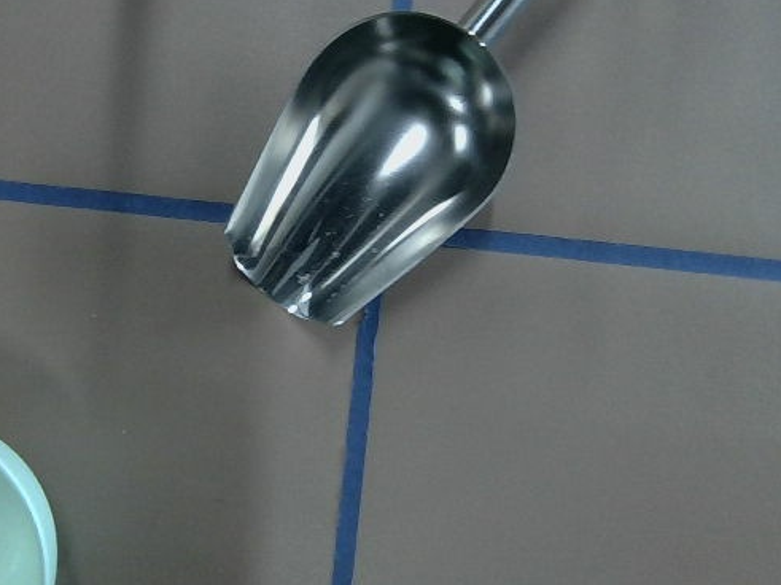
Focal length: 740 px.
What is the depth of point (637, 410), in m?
0.346
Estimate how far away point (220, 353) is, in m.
0.355
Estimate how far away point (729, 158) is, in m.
0.348
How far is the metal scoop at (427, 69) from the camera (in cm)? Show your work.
Real size ~ 8.0 cm
Opposite edges: (352, 27), (513, 117)
Apparent size = sqrt((513 - 352)**2 + (117 - 27)**2) = 184 px
Distance = focal length * real size / apparent size = 740 * 8.0 / 184 = 32.2 cm
